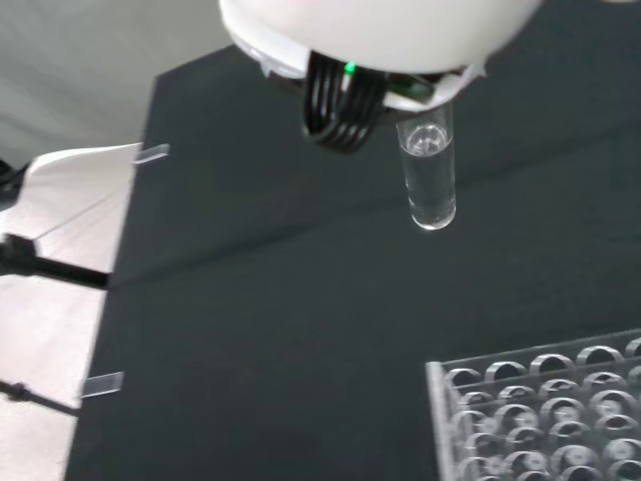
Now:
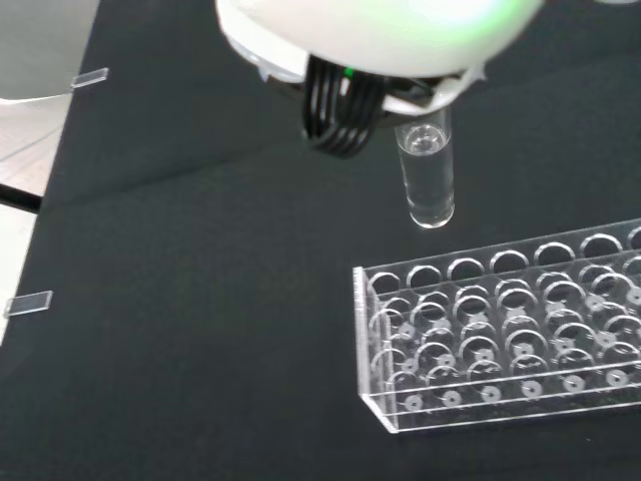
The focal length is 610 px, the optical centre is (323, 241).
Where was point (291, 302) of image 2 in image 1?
[363, 392]
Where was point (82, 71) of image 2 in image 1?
[144, 147]
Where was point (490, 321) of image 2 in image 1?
[583, 418]
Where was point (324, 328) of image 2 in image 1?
[399, 422]
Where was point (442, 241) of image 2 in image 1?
[522, 327]
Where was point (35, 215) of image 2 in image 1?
[103, 293]
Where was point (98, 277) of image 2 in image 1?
[165, 360]
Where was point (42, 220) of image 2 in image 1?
[110, 299]
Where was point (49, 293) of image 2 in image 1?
[120, 374]
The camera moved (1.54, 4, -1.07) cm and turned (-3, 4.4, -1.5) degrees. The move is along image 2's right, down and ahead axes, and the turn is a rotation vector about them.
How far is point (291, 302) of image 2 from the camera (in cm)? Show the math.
In image 1: (363, 392)
Lens distortion: small
Corrected for the turn = (363, 392) rotated by (3, -4.4, 1.5) degrees = (312, 359)
Shift in y = 359 − 302 = 57 px
Pixels from centre = 359 − 241 = 118 px
Depth = (focal length × move down − pixels from centre × move ahead) / shift = (610 × 4 − 118 × (-1.07)) / 57 = (2440 − (-126.26)) / 57 = 2566.26 / 57 = 45.0 cm
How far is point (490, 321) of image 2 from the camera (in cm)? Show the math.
In image 1: (583, 418)
Lens distortion: small
Corrected for the turn = (583, 418) rotated by (3, -4.4, 1.5) degrees = (522, 385)
Shift in y = 385 − 321 = 64 px
Pixels from centre = 385 − 241 = 144 px
Depth = (focal length × move down − pixels from centre × move ahead) / shift = (610 × 4 − 144 × (-1.07)) / 64 = (2440 − (-154.08)) / 64 = 2594.08 / 64 = 40.5 cm
